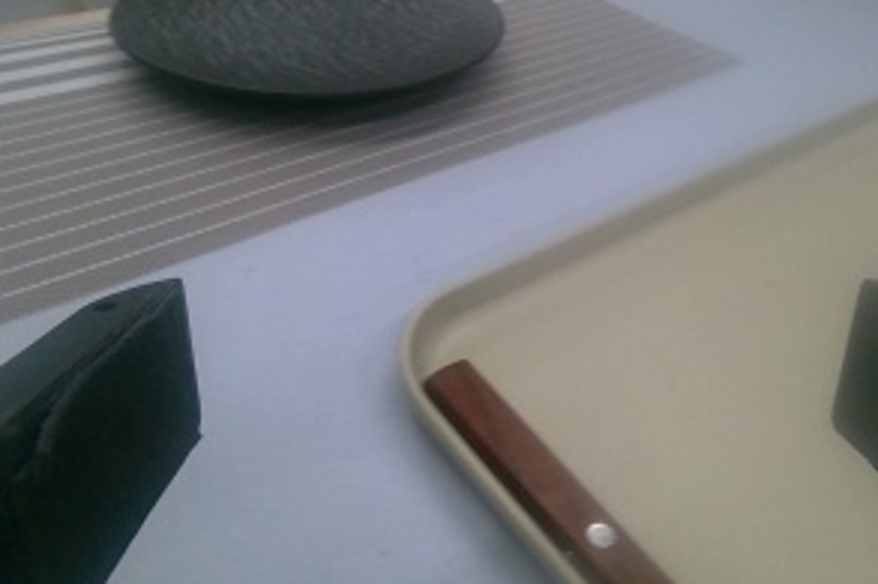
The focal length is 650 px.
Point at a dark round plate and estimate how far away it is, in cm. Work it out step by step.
Position in the image: (277, 25)
Edge pixels: (112, 25), (501, 25)
Apparent span = 501 - 112 = 389 px
Actual span: about 20.2 cm
Distance = focal length * actual span / apparent span = 650 * 20.2 / 389 = 33.8 cm
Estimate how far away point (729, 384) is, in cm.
20.2
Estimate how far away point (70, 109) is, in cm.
30.0
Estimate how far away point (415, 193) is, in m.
0.269
